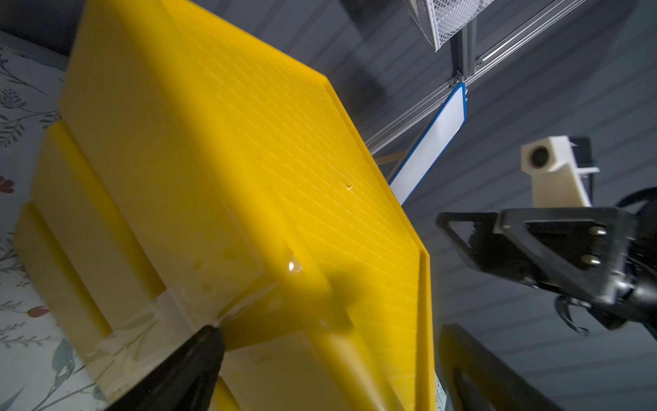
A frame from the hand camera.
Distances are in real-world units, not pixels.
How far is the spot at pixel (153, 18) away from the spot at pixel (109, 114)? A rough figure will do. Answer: 41mm
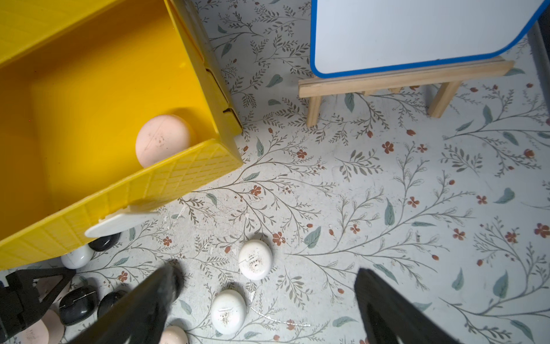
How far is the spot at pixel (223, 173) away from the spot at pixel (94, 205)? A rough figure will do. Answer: 80mm
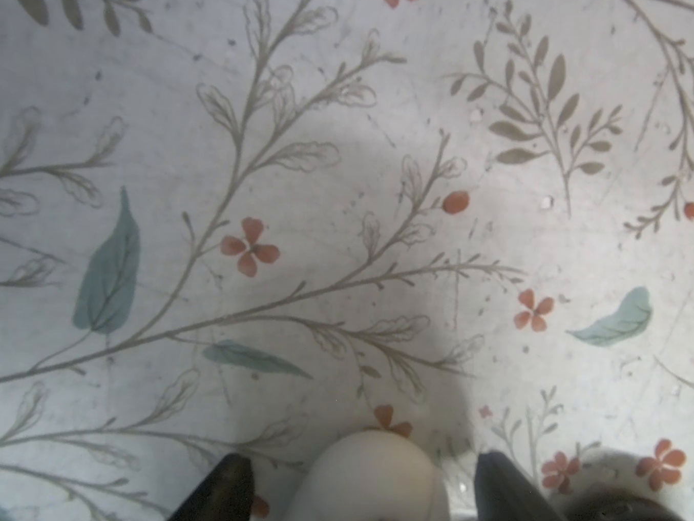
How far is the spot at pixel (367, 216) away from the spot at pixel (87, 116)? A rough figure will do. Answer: 74mm
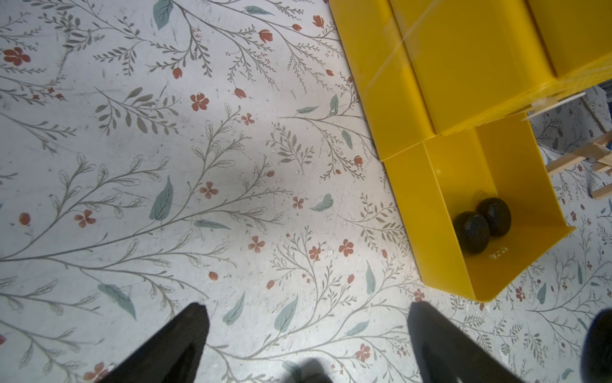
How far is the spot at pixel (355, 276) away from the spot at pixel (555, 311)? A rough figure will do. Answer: 336mm
